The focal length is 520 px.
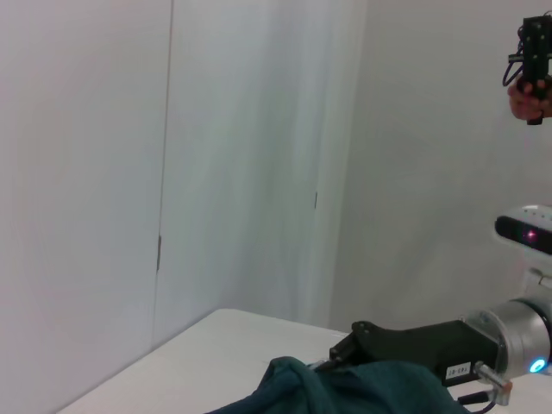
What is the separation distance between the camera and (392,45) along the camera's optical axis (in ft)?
4.03

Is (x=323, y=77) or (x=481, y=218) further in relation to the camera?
(x=481, y=218)

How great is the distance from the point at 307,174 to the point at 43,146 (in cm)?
66.3

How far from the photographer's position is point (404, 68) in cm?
122.3

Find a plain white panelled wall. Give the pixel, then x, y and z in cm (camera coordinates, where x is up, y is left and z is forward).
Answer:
(251, 155), at (7.9, 2.8, 77.3)

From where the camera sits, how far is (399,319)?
1.28 metres

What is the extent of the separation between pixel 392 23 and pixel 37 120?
100.5 cm

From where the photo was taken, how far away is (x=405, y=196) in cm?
125.4

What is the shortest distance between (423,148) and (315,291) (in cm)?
41.7

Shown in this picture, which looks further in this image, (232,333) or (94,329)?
(232,333)

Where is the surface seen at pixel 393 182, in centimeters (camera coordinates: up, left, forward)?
(6.4, -29.4, 126.0)

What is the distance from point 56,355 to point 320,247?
0.79 meters

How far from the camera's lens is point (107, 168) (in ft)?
1.60

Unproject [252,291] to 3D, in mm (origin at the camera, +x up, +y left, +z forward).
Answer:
(-136, 30, 862)

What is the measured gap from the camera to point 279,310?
100.2 cm

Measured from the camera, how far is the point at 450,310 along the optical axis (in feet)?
4.07

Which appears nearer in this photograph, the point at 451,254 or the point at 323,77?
the point at 323,77

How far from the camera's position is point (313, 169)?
105.7 centimetres
